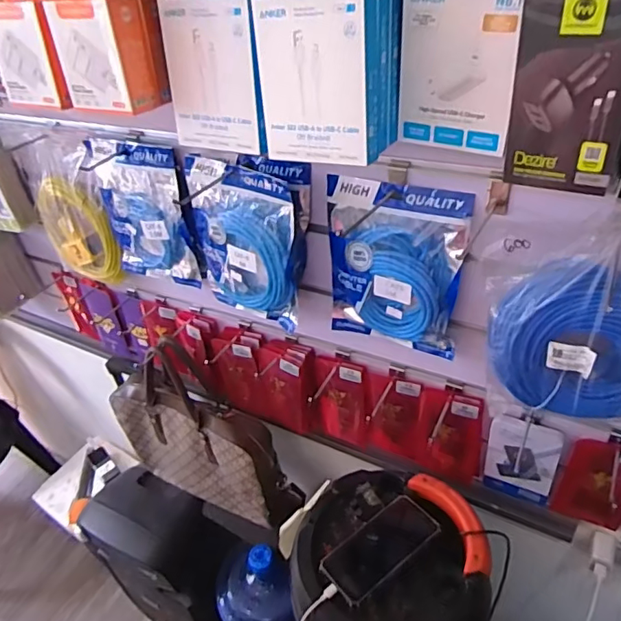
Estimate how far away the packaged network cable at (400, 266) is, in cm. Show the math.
Edge pixels: (411, 185), (411, 348)
True size ≈ 20.3 cm
Size in the image = 348 − 185 = 163 px
Focal length ≈ 520 px
Depth = focal length × true size ÷ size in the image = 520 × 20.3 ÷ 163 = 64.8 cm
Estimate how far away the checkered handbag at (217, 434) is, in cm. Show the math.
Edge pixels: (115, 378), (276, 529)
True size ≈ 42.3 cm
Size in the image = √((276 − 115)² + (529 − 378)²) = 221 px
Depth = focal length × true size ÷ size in the image = 520 × 42.3 ÷ 221 = 99.5 cm
